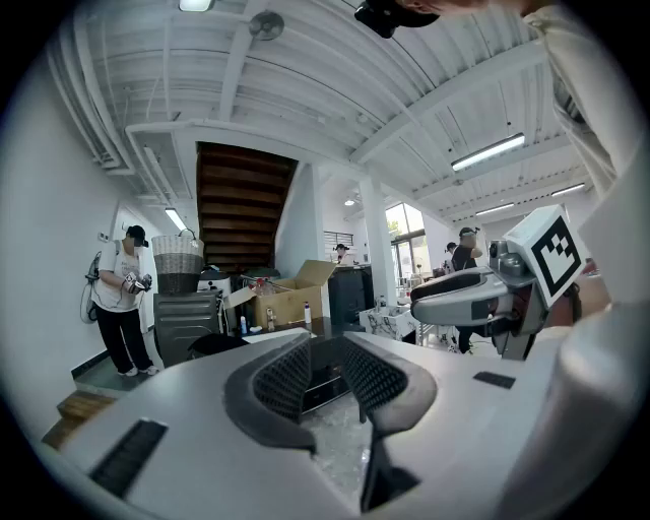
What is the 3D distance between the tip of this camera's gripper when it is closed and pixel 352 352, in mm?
26

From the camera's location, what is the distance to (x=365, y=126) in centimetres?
150.1

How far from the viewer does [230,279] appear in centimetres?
191.1

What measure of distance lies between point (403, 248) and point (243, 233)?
553.8 cm

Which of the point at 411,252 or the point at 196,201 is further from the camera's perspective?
the point at 411,252

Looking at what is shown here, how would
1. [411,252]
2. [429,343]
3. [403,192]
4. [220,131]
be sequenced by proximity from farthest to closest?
[411,252]
[403,192]
[429,343]
[220,131]

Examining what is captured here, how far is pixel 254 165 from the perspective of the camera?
67.52 inches

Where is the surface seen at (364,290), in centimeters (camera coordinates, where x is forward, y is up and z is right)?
(216.0, -46.1, 55.3)

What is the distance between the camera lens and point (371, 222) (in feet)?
6.98

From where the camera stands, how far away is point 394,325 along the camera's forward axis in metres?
1.23

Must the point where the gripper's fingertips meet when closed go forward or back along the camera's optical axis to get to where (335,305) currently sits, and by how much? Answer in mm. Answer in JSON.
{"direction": "forward", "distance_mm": 1688}

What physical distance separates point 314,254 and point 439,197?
372.6cm

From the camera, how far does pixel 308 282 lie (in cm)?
154.4

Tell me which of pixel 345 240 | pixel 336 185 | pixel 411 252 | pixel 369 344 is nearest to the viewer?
pixel 369 344

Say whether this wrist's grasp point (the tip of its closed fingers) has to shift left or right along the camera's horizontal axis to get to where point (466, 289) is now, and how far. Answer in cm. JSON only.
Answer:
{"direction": "right", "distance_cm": 13.7}

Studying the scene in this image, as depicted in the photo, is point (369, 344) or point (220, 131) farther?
point (220, 131)

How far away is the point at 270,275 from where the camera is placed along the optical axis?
213.4 centimetres

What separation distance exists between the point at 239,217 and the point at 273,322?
6.169 ft

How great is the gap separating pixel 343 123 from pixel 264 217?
5.844 ft

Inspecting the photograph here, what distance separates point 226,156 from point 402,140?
2292 millimetres

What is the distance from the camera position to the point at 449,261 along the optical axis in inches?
65.72

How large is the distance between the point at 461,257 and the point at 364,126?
1.98 metres

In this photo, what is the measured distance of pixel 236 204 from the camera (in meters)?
2.07

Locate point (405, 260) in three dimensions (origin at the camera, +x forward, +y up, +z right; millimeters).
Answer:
(5722, -52, 3184)

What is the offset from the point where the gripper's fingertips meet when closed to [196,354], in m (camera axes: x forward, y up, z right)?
(0.434, -0.416, -0.640)

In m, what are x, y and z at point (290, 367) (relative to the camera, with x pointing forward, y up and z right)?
(0.076, -0.062, -0.020)

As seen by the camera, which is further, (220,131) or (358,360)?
(220,131)
